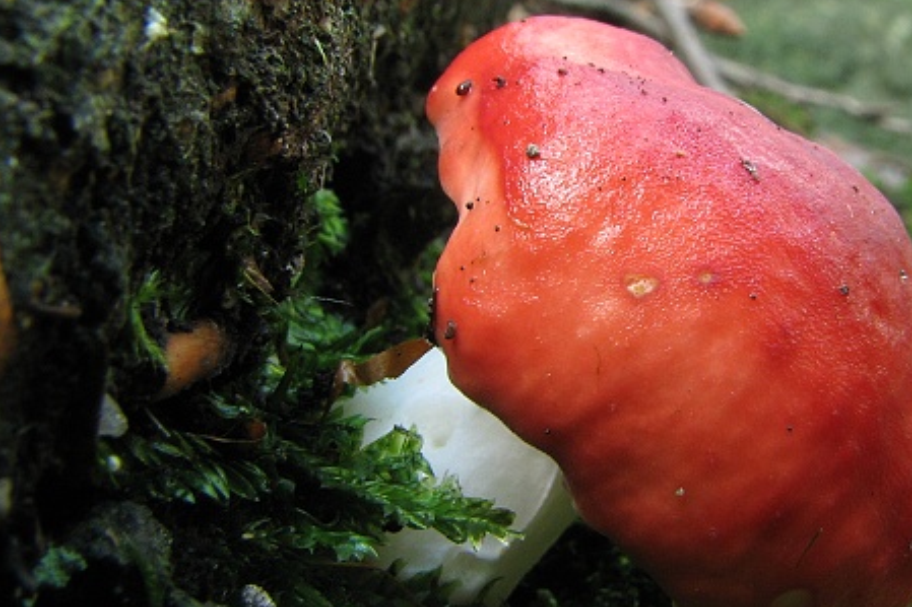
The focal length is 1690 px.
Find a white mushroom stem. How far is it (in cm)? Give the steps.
Position in the image: (474, 474)
Edges: (405, 372), (520, 577)
Apparent span = √((520 − 405)² + (577 − 372)²) = 235 px
Physical span ≈ 1.7 cm
Depth = focal length × physical span ÷ apparent span = 1690 × 1.7 ÷ 235 = 12.2 cm
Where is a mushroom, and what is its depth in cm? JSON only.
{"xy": [701, 333], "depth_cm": 10.8}
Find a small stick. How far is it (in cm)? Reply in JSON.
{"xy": [724, 63], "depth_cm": 22.4}
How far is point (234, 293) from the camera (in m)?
0.12
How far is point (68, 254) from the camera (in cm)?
9.8
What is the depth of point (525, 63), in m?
0.12
